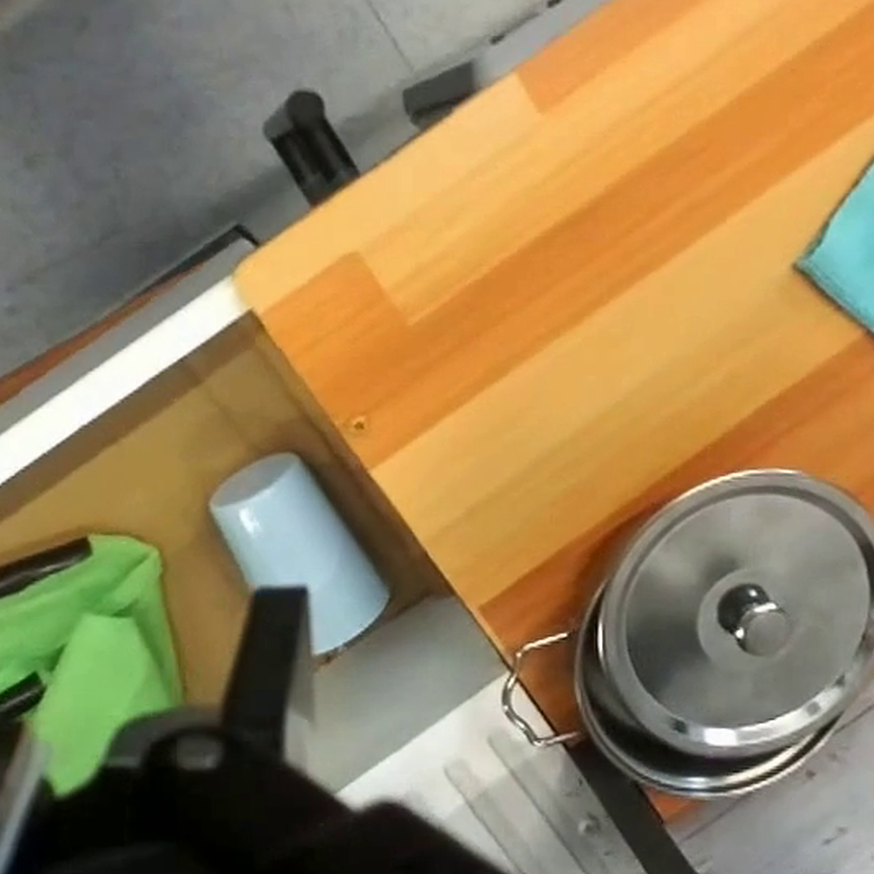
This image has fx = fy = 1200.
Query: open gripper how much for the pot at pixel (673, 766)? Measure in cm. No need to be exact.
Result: roughly 11 centimetres
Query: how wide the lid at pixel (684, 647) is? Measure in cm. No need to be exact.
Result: roughly 10 centimetres
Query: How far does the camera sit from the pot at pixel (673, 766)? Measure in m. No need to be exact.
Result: roughly 0.39 metres
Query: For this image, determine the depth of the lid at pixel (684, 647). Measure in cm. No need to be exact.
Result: roughly 38 centimetres
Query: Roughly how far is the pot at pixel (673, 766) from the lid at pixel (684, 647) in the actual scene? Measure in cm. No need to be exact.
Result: roughly 4 centimetres
